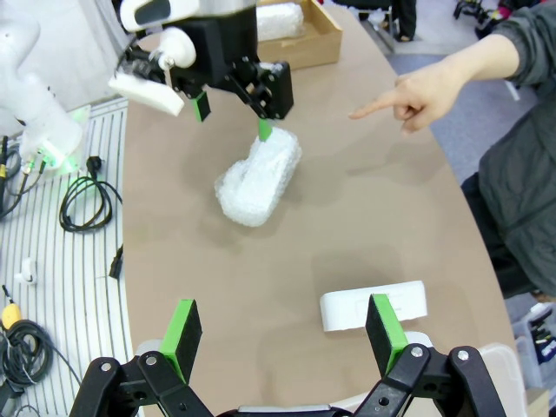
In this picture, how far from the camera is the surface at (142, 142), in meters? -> 0.568 m.
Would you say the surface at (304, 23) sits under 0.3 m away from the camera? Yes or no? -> No.
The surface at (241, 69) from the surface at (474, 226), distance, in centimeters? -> 45.8 cm.
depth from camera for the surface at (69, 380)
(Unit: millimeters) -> 497 mm.
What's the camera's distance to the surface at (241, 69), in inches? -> 11.2 in.
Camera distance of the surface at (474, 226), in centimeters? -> 48.3 cm.
